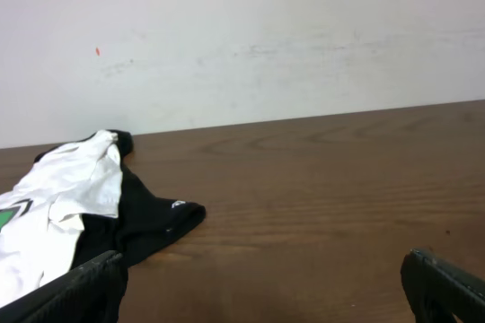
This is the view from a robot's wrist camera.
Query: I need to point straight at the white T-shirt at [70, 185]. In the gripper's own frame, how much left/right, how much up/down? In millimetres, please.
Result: Shift 258 millimetres to the left and 124 millimetres down.
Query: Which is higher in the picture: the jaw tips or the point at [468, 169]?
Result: The point at [468, 169] is higher in the picture.
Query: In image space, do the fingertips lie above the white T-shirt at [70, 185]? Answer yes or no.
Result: No.
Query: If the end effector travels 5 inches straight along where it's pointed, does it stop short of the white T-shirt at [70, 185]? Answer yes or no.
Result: Yes.
